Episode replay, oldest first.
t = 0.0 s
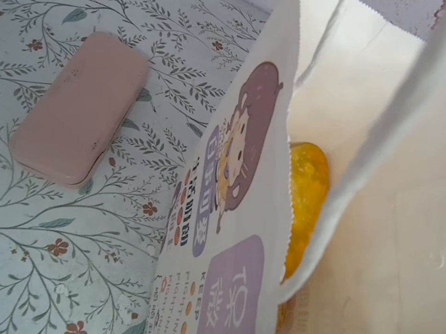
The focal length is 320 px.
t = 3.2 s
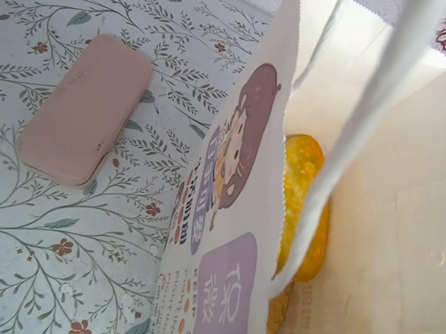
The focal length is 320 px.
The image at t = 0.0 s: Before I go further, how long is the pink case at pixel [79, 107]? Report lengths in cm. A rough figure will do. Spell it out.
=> sixteen centimetres
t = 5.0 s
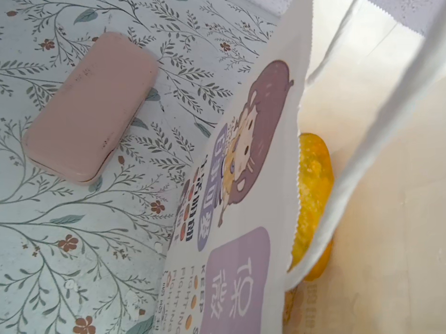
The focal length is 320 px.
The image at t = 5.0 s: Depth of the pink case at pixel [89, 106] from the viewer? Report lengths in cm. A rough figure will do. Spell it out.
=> thirty-three centimetres
